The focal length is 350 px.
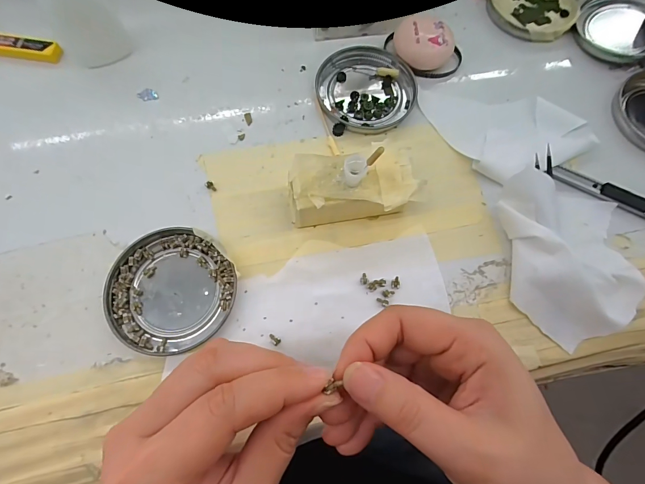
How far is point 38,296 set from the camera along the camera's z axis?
0.225 metres

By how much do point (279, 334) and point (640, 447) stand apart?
138.4 centimetres

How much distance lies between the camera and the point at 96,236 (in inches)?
9.44

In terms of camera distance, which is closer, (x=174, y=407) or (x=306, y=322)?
(x=174, y=407)

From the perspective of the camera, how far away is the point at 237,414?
0.126 m

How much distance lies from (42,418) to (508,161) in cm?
34.3

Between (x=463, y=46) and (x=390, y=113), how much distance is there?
0.097m

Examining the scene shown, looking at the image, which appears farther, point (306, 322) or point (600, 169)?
point (600, 169)

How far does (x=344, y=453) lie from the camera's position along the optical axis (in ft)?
0.536

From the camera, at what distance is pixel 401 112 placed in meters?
0.280

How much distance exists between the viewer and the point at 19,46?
0.276 metres

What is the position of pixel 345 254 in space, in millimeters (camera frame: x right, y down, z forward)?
(16, 9, 241)

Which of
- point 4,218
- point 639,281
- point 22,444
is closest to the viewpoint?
point 22,444

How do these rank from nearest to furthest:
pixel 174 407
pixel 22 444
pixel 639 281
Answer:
1. pixel 174 407
2. pixel 22 444
3. pixel 639 281

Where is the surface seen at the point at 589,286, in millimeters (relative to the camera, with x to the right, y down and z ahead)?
(168, 28, 221)

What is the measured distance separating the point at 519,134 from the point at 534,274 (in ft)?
0.381

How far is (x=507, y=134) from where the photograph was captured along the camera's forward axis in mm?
274

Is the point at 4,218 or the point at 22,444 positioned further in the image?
the point at 4,218

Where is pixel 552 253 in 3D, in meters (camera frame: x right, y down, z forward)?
(0.149, 0.007, 0.227)

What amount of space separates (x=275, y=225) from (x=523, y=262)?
0.169 meters

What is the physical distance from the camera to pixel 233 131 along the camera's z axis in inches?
10.59

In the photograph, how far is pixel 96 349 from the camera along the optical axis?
0.217 meters

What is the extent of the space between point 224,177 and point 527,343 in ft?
0.775
